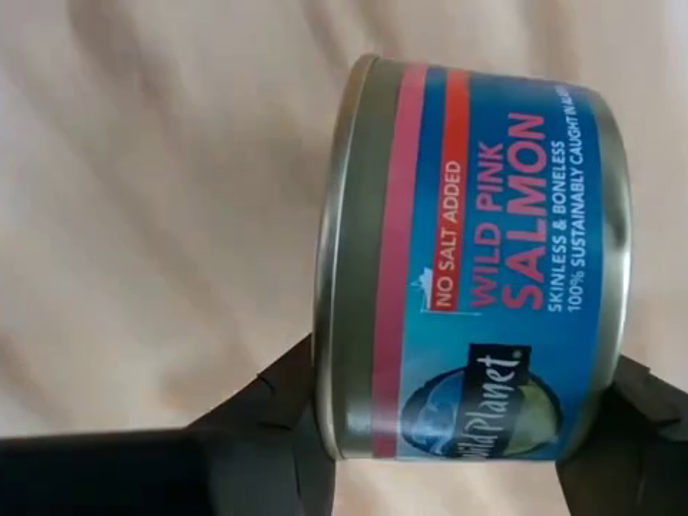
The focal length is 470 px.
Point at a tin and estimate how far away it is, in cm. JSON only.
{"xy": [472, 284], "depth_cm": 6.8}
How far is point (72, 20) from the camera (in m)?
0.13
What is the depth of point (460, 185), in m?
0.07
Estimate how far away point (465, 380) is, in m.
0.07
